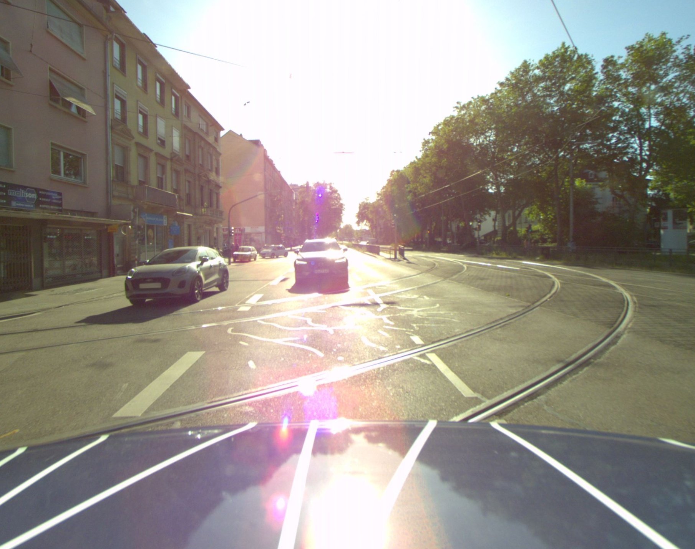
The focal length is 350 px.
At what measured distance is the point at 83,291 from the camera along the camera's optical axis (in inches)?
510

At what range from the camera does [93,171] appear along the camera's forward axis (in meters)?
15.7

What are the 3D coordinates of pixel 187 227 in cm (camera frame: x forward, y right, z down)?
(2717, -1319, -387)

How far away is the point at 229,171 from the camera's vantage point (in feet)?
202

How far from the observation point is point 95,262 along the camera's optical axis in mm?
16339

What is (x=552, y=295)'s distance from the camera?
32.0 ft

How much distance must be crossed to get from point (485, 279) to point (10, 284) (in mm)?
17353

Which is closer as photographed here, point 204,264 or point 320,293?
point 204,264

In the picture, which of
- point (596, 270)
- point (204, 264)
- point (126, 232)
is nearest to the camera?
point (204, 264)

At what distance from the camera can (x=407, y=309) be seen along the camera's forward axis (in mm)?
8062

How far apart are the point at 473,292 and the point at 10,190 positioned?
14806 millimetres

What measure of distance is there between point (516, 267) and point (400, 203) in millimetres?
55011

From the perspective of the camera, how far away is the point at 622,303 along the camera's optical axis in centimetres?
864

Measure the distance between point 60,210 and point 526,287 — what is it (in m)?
16.6

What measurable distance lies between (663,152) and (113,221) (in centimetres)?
3968

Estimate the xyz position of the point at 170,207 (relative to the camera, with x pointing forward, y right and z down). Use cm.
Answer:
(2383, -1288, -486)

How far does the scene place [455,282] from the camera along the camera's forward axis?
12575 mm

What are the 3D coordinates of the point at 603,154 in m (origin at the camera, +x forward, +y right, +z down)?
(33.01, 22.71, -10.91)

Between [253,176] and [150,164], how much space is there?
139 ft

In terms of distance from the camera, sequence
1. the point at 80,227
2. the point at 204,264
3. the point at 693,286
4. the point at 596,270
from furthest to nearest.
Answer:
the point at 596,270, the point at 80,227, the point at 693,286, the point at 204,264

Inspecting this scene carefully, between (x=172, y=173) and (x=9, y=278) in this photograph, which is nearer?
(x=9, y=278)

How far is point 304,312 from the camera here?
8240 millimetres

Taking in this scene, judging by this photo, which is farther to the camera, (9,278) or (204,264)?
(9,278)
